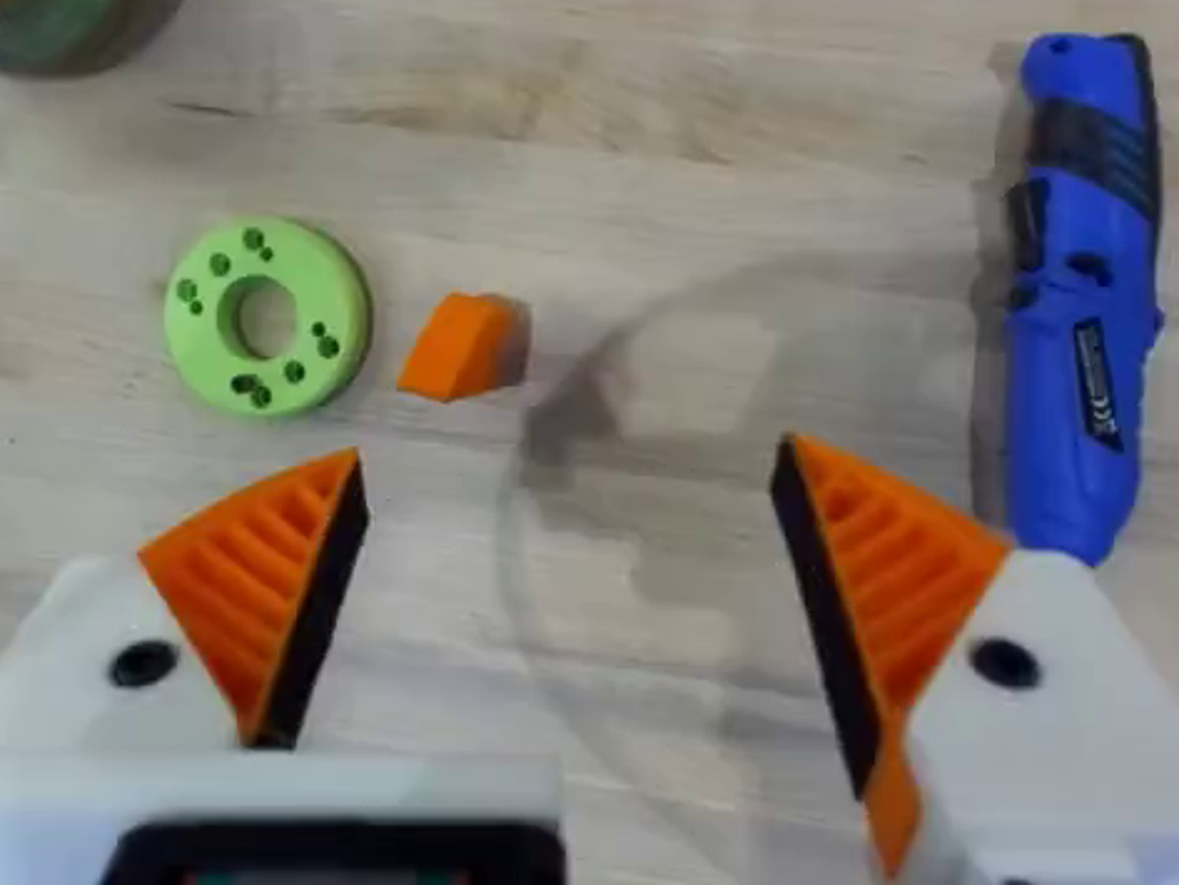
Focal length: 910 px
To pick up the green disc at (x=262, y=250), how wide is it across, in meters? I'd say 0.091 meters.
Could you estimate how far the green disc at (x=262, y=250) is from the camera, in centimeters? The camera is 40.0 centimeters from the green disc at (x=262, y=250).
